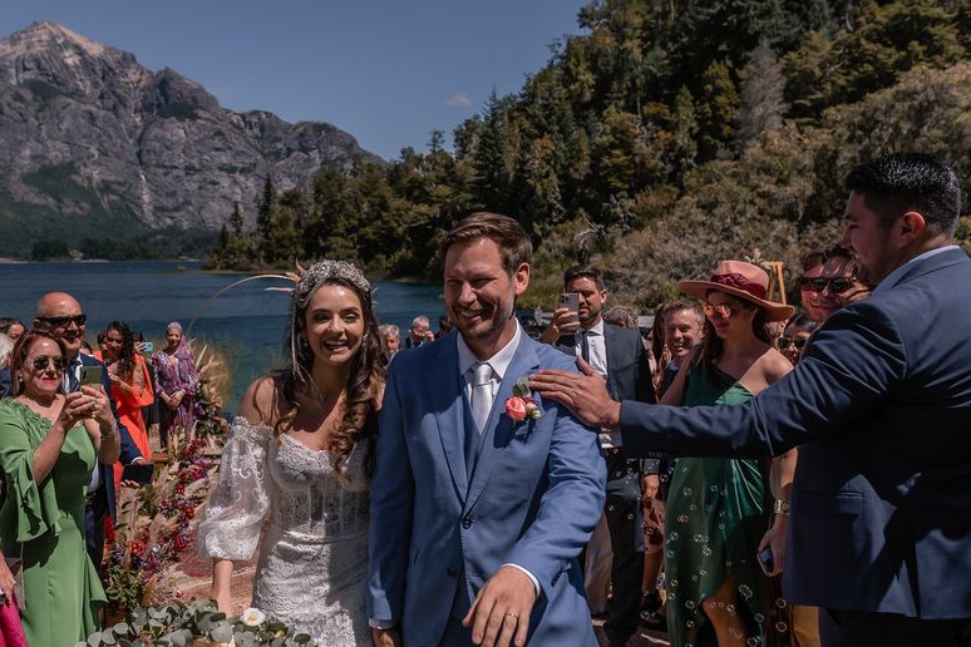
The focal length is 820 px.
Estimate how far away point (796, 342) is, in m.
5.457
